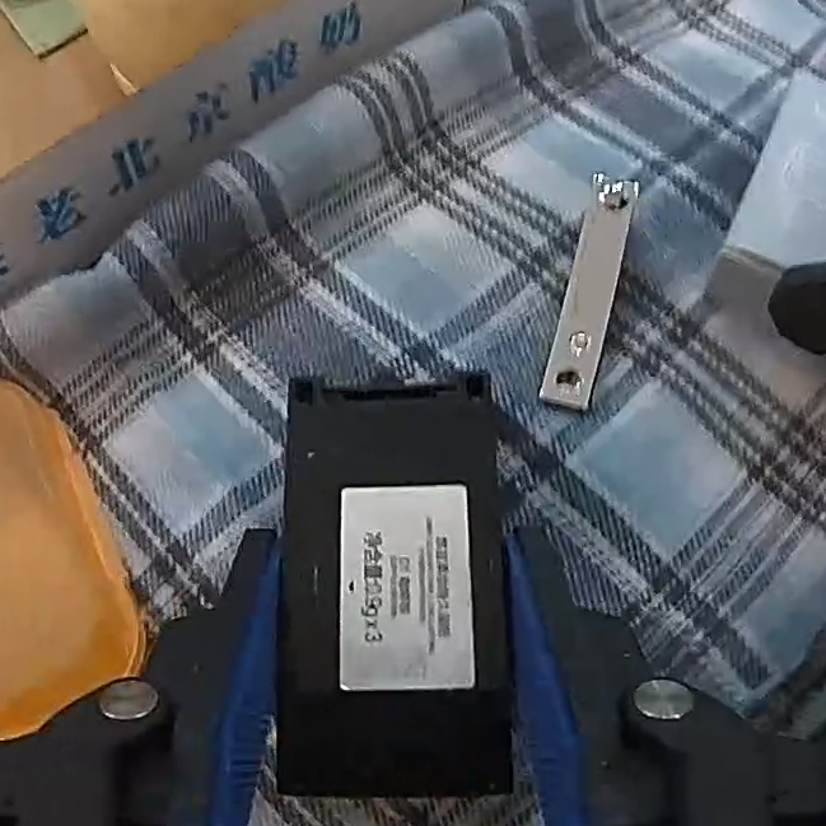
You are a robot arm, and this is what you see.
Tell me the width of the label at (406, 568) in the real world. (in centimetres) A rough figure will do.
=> 2 centimetres
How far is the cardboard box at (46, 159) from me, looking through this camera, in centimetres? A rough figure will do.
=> 13 centimetres
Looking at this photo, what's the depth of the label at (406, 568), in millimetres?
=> 111 millimetres
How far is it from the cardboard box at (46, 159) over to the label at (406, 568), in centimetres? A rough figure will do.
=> 10 centimetres
